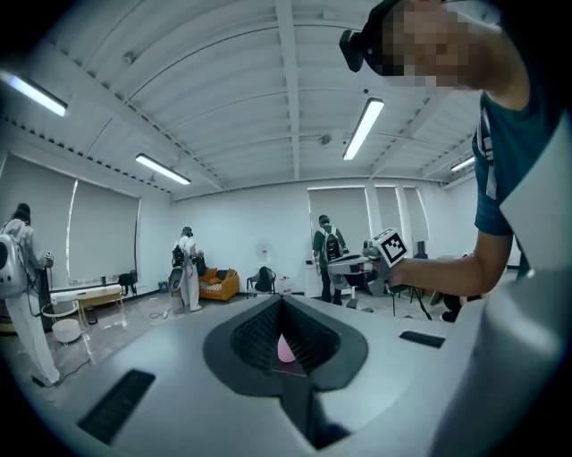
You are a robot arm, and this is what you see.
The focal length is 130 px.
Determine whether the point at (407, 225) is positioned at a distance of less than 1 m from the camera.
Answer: No.
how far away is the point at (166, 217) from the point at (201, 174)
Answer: 2.47 m.
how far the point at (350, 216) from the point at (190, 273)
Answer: 4.00 m.
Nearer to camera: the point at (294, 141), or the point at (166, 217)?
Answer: The point at (294, 141).
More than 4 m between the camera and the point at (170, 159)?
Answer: No.
